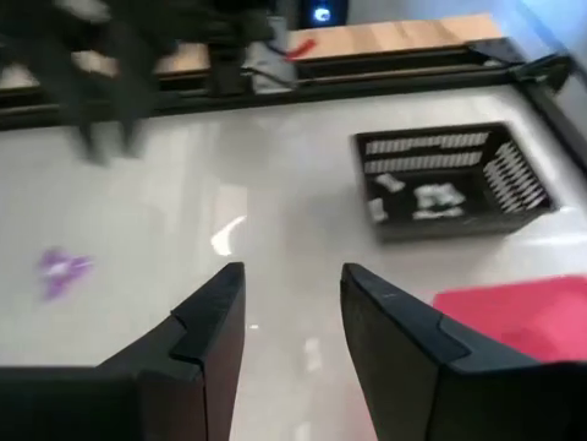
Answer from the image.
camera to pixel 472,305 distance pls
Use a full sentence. The estimated depth of pixel 472,305 from the camera is 292 millimetres.
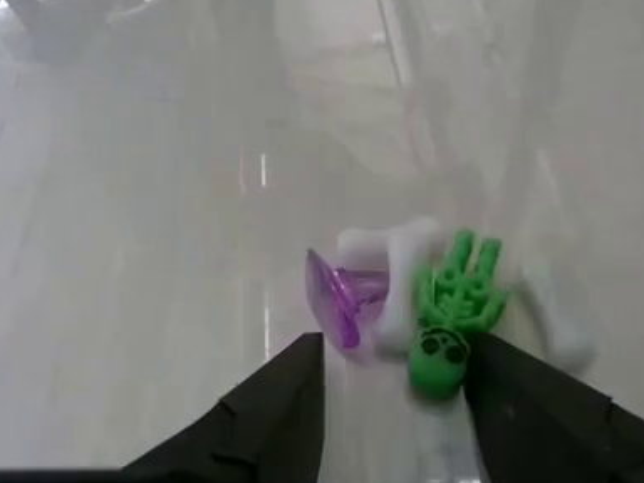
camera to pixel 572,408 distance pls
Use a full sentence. The estimated depth of pixel 572,408 from the camera is 71 millimetres.
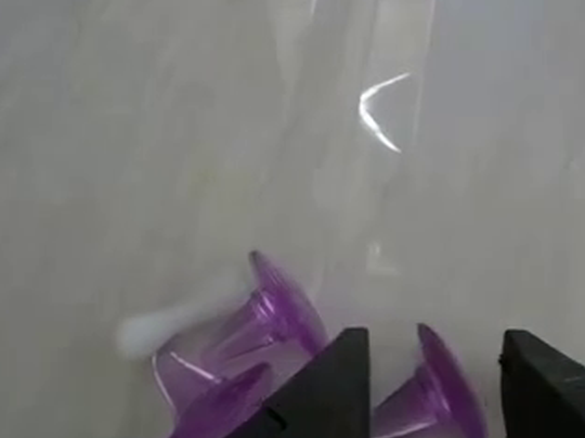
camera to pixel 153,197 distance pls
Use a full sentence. The estimated depth of pixel 153,197 from the camera is 129 millimetres.
